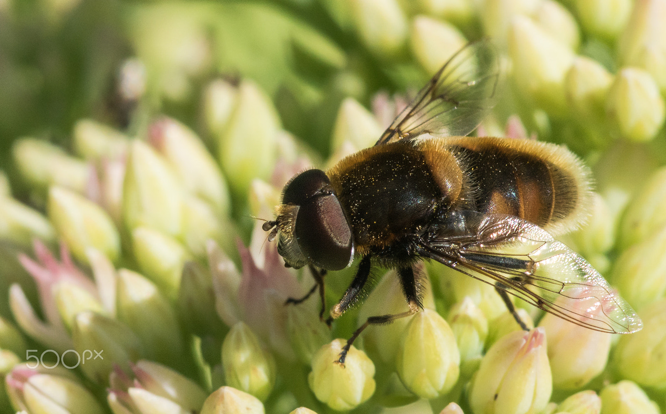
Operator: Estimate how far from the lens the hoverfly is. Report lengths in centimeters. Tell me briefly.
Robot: Its depth is about 3.8 cm.
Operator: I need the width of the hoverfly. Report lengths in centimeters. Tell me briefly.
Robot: Around 1.0 cm across.
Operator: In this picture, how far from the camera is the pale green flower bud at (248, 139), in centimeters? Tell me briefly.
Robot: Approximately 4.9 cm.
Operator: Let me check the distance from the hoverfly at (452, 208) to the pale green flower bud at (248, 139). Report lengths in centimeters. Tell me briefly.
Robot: My estimate is 1.5 cm.
